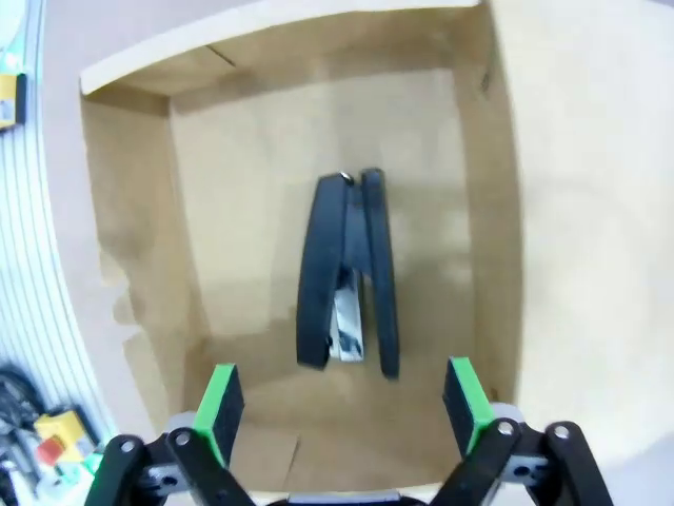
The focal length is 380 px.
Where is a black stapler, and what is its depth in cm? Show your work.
Location: (348, 242)
Endpoints: (300, 273), (393, 273)
Apparent span = 393 - 300 = 93 px
Real span ≈ 5.0 cm
Depth = focal length · real span / apparent span = 380 · 5.0 / 93 = 20.4 cm
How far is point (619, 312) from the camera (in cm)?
13.6
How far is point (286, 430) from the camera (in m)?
0.25
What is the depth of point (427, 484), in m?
0.17
